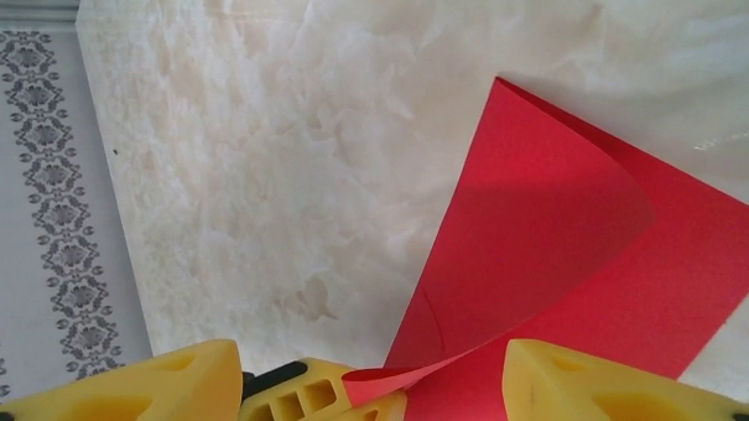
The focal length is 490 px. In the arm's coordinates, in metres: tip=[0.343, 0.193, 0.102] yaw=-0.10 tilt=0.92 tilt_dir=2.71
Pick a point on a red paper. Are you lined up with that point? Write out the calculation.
Red paper: at (577, 242)
Going straight down, the gripper lands at: (601, 257)
Offset right in the picture ≈ -0.008 m
Offset up in the picture ≈ 0.003 m
Picture right, in the arm's axes = (cos(yaw), sin(yaw)) = (cos(-0.10), sin(-0.10)) = (0.995, -0.100)
Picture up, in the arm's axes = (-sin(yaw), cos(yaw)) = (0.100, 0.995)
Move = offset right * picture right + offset up * picture up = -0.008 * (0.995, -0.100) + 0.003 * (0.100, 0.995) = (-0.008, 0.004) m
New position = tip + move = (0.343, 0.193) + (-0.008, 0.004) = (0.335, 0.197) m
Length of the move = sqrt((-0.008)^2 + 0.004^2) = 0.009 m
Lined up (within 0.02 m)? 0.009 < 0.02, so yes
